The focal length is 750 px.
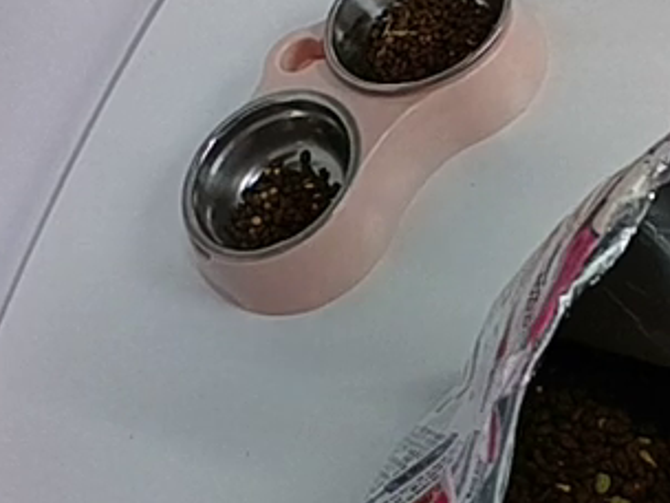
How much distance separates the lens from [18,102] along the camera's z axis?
647 millimetres

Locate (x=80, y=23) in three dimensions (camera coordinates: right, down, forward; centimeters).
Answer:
(-25.6, -22.4, 69.5)

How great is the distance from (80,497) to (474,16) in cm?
44.8

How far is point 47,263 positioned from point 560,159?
1.441ft

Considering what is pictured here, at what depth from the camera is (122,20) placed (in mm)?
741

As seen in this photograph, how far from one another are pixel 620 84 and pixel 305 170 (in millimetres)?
231

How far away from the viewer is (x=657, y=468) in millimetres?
260

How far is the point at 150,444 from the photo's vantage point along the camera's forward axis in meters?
0.50

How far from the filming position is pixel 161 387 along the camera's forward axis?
0.52 m

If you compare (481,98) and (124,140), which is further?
(124,140)

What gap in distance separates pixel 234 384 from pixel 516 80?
0.923ft

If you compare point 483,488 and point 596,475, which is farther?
point 596,475

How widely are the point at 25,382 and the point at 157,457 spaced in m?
0.16

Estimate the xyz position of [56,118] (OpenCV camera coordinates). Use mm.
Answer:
(-271, -129, 688)

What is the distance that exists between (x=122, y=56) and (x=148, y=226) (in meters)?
0.24

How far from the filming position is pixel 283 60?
0.55 m

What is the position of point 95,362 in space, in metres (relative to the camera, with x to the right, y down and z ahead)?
(-0.186, 0.084, 0.558)

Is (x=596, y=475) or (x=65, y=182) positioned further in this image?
(x=65, y=182)

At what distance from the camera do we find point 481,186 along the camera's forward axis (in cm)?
49.3

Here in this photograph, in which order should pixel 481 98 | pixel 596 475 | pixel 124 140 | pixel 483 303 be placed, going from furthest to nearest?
pixel 124 140 > pixel 481 98 > pixel 483 303 > pixel 596 475

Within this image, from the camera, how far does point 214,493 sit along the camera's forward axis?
1.532 feet

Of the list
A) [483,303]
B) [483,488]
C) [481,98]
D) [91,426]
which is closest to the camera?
[483,488]

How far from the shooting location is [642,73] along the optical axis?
19.00 inches
